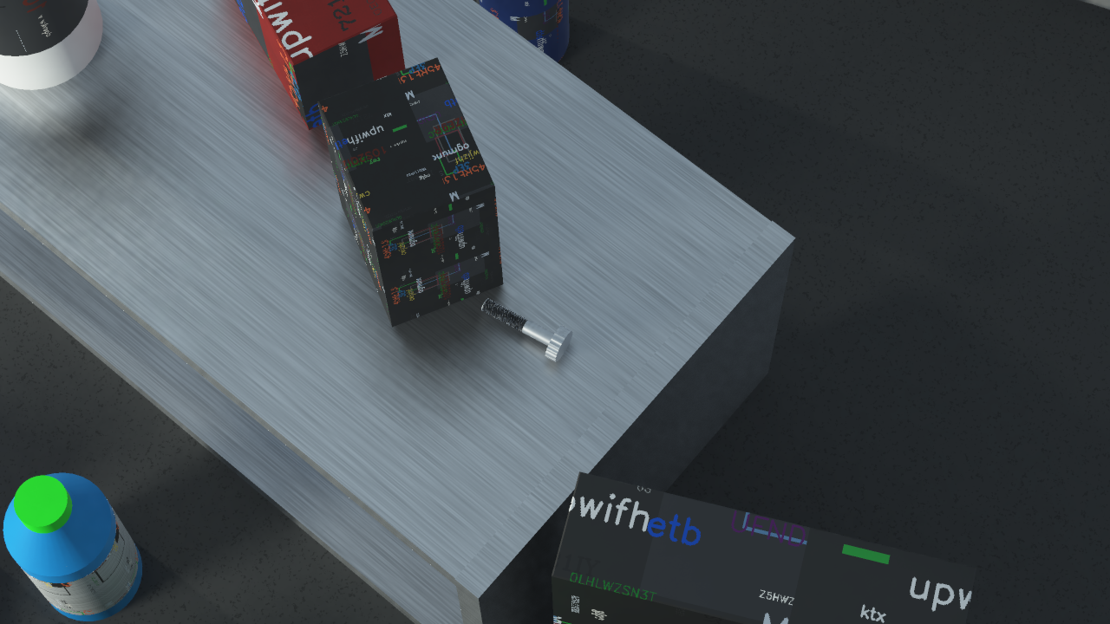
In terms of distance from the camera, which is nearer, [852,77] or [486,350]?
[486,350]

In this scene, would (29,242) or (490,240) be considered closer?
(490,240)

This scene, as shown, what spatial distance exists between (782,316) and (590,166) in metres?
0.244

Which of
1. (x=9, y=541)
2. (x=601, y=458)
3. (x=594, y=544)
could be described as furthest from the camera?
(x=9, y=541)

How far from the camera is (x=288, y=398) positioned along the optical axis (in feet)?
4.089

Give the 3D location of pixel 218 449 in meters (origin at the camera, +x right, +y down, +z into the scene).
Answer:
(-0.209, 0.085, 1.441)

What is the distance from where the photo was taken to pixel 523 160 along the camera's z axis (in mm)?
1298

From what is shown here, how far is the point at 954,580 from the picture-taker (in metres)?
1.130

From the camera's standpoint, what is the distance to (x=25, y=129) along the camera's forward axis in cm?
130.9

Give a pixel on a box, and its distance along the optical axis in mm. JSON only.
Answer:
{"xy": [414, 191], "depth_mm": 1151}

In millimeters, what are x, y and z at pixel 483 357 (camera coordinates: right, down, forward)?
(-39, 25, 1254)

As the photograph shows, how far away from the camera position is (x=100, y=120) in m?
1.311

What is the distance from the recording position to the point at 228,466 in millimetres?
1451

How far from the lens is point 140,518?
1441mm

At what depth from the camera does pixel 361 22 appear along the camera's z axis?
1244mm

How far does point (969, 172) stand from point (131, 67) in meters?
0.554

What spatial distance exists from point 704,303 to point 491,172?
142 millimetres

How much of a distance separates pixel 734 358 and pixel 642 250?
11.2 centimetres

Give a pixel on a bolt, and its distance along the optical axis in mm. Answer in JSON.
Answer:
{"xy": [532, 329], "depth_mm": 1245}
